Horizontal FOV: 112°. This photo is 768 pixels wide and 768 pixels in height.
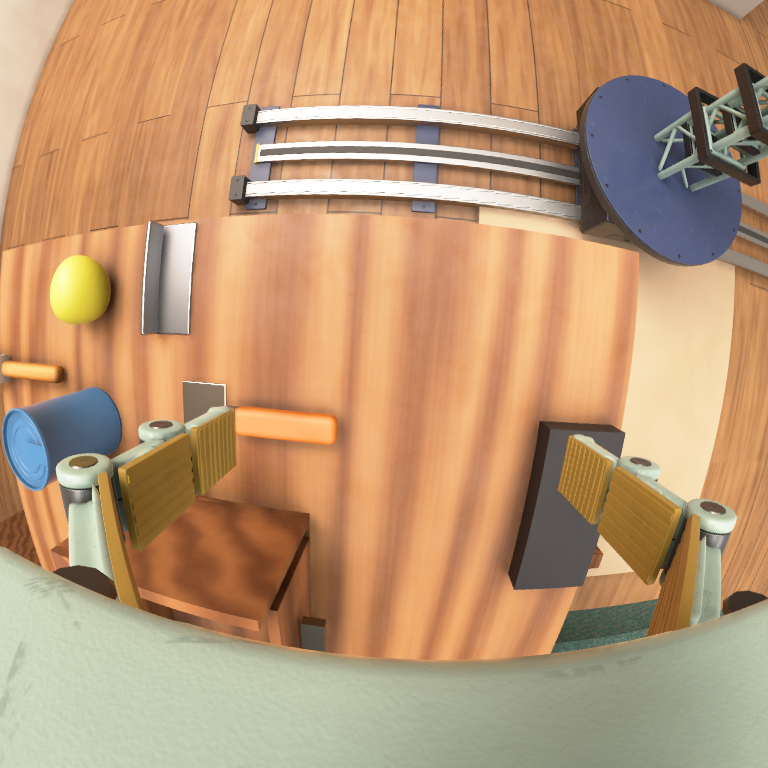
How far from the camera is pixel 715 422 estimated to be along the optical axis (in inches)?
37.62

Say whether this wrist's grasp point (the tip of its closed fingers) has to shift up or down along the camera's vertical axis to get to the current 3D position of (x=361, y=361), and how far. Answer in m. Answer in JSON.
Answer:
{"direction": "up", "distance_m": 0.050}

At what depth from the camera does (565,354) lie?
0.822 feet

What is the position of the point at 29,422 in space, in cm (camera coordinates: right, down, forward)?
(-24.5, 2.7, 19.1)

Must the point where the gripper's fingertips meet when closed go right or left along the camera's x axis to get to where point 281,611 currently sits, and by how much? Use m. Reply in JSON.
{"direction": "left", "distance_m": 0.067}

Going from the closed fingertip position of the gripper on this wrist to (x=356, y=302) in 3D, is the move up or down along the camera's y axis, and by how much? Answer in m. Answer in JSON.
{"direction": "up", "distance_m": 0.089}

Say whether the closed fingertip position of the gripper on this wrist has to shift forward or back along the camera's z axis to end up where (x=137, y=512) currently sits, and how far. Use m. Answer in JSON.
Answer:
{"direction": "back", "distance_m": 0.087}

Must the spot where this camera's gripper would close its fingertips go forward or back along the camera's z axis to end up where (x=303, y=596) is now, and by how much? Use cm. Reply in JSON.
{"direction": "forward", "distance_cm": 5.0}

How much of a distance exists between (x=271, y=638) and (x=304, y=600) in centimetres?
6.4

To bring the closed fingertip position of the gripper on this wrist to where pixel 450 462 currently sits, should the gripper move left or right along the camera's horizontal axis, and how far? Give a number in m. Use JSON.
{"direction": "right", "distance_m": 0.037}

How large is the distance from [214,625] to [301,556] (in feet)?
0.519

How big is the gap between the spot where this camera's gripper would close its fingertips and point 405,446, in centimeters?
7.1

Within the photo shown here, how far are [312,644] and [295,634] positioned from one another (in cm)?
1.4

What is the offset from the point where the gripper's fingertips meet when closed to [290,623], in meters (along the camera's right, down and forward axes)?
(-0.068, 0.115, 0.013)

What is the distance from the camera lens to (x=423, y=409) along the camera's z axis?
0.262 metres

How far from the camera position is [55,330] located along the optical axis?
26.9 centimetres

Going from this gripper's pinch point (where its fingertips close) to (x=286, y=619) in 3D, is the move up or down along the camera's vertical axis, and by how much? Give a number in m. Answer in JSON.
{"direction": "down", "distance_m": 0.106}

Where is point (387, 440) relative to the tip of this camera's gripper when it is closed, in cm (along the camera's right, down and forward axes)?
(-0.7, 0.3, 7.1)

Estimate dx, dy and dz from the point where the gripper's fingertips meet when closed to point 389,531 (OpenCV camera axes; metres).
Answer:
(-0.005, 0.075, 0.082)

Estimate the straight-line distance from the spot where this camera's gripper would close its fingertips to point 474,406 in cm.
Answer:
8.5
